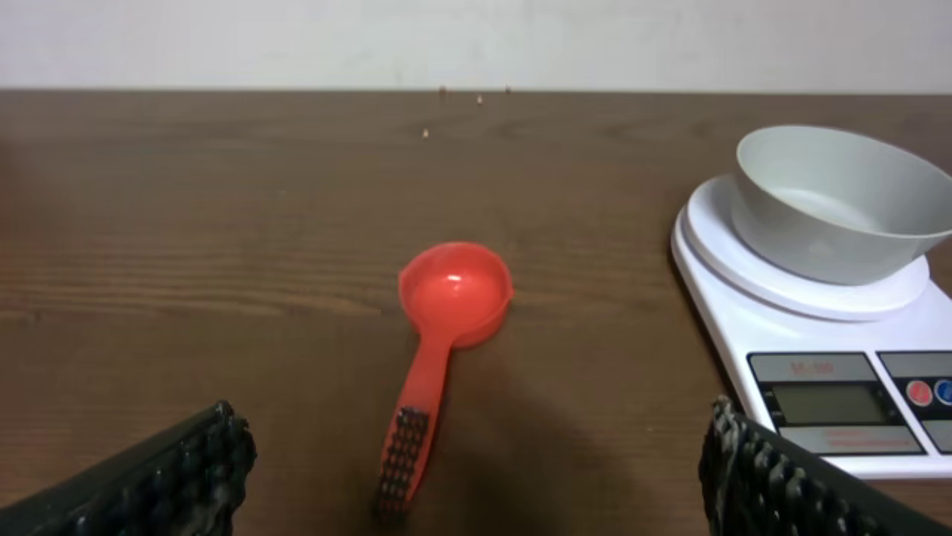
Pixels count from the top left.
Query: If the image were wrongly displayed as its mirror image, which way would one look from the display located at [814, 404] to find the red scoop located at [454, 280], right or left?
Result: right
Query: Should a hand pushing the display located at [814, 404] toward the gripper rest on its left side, camera's view?
Result: no
